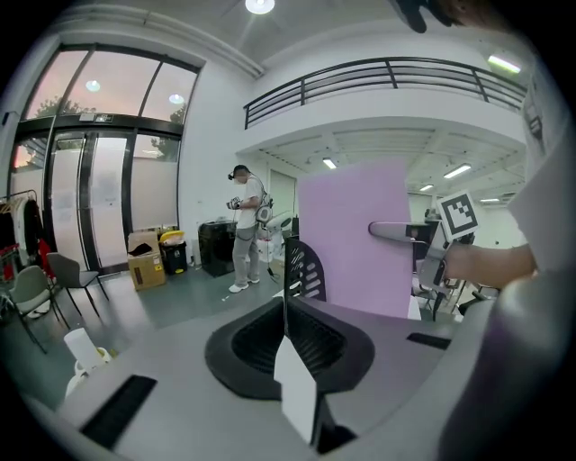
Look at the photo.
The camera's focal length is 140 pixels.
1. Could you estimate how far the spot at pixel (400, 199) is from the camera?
About 0.21 meters from the camera.
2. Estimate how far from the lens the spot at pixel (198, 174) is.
About 2.32 meters from the camera.
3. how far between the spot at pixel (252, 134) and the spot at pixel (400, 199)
About 3.15 meters apart.
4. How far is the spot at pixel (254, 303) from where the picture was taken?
Close to 1.55 meters.
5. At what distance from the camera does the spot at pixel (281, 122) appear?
Maybe 2.06 meters.
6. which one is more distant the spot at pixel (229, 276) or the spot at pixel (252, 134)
The farther one is the spot at pixel (252, 134).
